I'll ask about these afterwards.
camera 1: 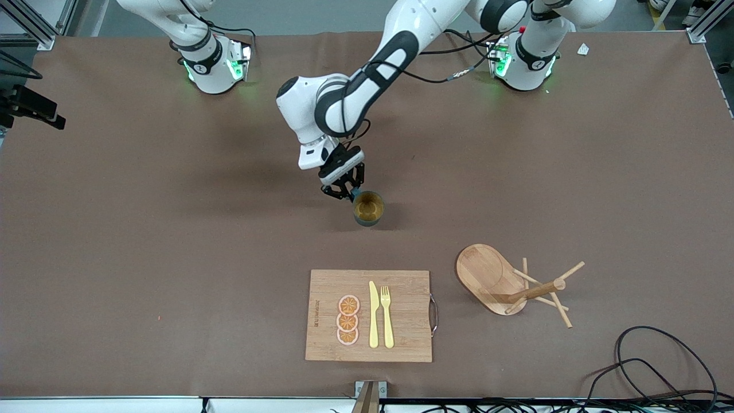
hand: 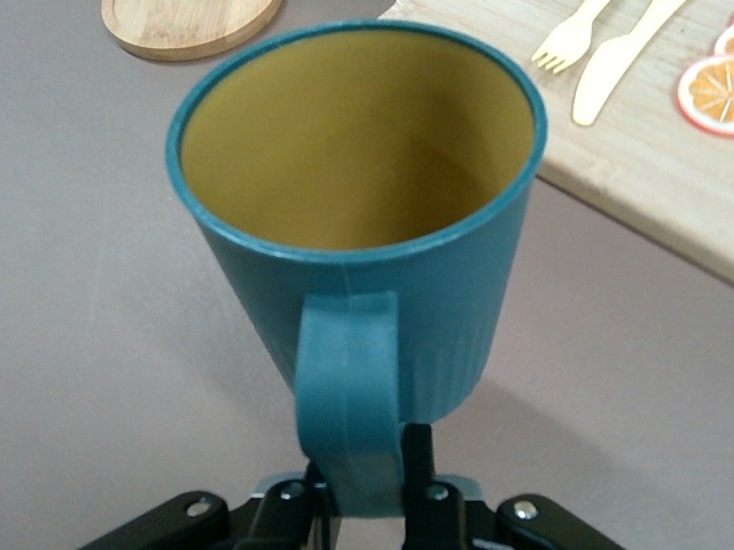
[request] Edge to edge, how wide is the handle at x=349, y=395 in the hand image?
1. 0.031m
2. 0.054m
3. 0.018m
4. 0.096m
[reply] 3. 0.018m
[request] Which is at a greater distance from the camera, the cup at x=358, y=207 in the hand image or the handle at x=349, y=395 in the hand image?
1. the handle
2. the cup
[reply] 2. the cup
